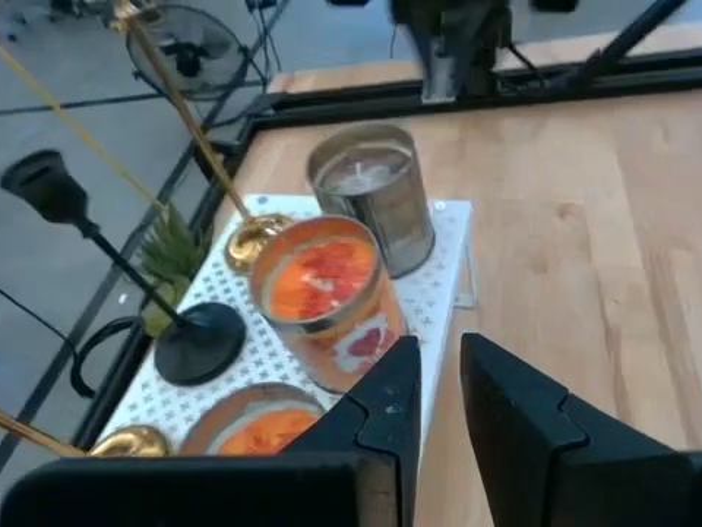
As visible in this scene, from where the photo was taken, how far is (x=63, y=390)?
1712mm

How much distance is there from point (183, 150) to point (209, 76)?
399mm

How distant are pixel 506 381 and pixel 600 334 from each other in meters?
0.403

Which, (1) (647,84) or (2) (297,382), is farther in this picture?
(1) (647,84)

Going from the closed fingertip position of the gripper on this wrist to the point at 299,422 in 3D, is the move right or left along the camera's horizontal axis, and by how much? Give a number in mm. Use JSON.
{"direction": "left", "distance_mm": 43}

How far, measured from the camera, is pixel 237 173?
28.94 inches

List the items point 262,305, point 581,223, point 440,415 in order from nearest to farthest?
point 262,305
point 440,415
point 581,223

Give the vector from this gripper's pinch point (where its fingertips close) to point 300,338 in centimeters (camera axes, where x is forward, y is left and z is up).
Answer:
(14.1, 4.5, -1.9)

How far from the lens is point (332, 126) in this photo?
752 mm

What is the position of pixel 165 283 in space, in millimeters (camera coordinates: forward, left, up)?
(506, 190, -21)

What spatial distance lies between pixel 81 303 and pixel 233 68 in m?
1.365

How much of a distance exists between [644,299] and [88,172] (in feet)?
8.992

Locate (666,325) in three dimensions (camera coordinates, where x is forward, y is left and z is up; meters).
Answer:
(0.408, -0.289, -0.057)

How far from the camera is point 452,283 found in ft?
1.109

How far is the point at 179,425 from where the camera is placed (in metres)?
0.321

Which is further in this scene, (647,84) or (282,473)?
(647,84)

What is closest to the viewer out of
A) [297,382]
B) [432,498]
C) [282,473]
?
[282,473]

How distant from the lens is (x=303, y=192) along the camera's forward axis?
66.9 cm

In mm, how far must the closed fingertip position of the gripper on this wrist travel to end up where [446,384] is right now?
344

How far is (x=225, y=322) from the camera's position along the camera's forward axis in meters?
0.358

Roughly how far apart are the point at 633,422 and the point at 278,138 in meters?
0.626

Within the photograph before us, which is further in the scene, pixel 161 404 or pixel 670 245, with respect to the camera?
pixel 670 245

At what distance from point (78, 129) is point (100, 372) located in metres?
1.712

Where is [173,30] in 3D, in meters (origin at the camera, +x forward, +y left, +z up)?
(2.314, 0.835, 1.104)

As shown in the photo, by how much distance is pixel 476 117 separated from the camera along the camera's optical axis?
679 millimetres

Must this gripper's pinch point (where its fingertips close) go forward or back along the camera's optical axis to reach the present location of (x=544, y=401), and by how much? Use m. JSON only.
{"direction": "back", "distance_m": 0.039}

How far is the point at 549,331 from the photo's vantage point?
0.437 metres
